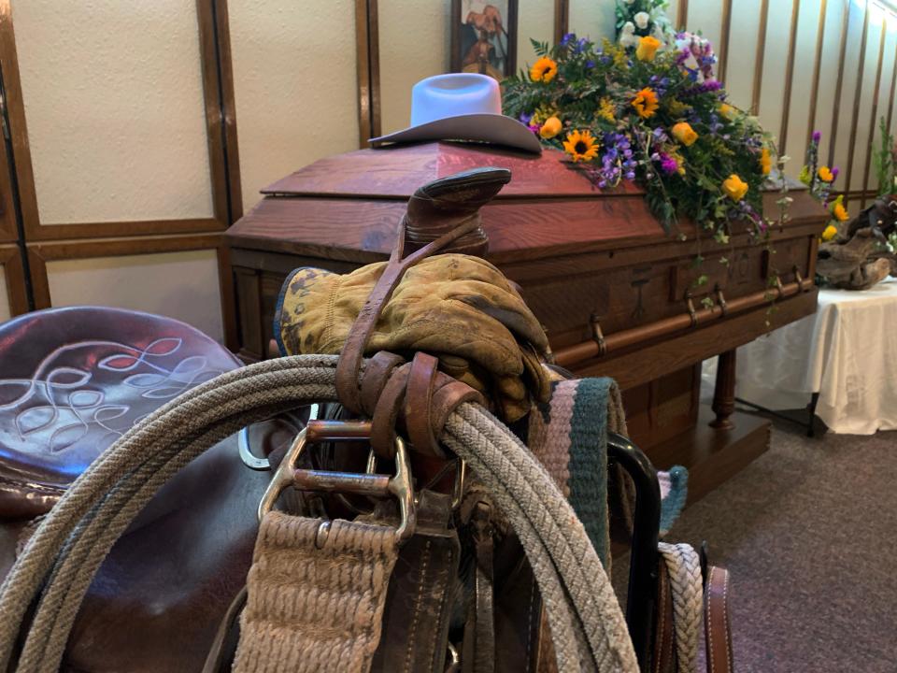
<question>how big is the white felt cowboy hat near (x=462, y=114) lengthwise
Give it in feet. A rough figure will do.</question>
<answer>Around 1 ft, longest side.</answer>
